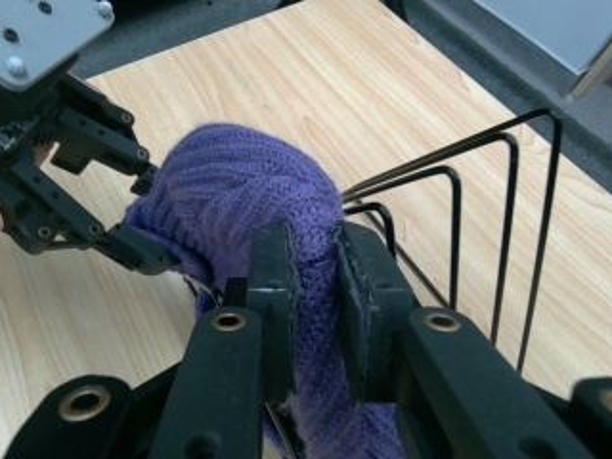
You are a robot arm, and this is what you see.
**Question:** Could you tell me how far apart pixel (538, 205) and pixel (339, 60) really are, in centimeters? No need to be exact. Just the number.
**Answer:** 24

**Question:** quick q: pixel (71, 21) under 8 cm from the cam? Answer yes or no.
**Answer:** No.

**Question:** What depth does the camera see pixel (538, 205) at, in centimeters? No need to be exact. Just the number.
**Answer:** 37

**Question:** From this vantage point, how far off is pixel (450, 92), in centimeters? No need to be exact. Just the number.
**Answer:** 43

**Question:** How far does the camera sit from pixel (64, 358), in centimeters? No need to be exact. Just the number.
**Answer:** 28

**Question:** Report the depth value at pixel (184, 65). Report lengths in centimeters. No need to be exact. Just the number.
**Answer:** 43

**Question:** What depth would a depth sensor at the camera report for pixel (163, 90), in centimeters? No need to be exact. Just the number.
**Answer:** 41

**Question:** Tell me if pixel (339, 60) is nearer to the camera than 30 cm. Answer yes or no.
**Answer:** No.

